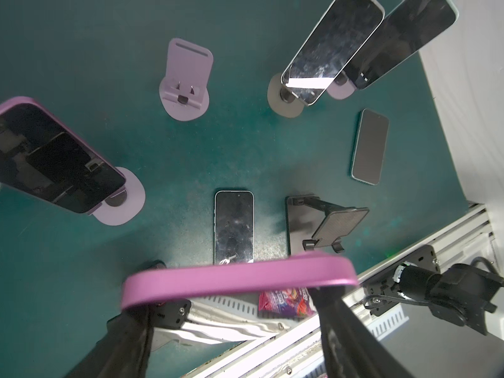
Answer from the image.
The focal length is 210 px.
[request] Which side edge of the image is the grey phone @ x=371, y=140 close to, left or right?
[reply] right
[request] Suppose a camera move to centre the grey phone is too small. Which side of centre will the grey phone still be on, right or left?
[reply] right
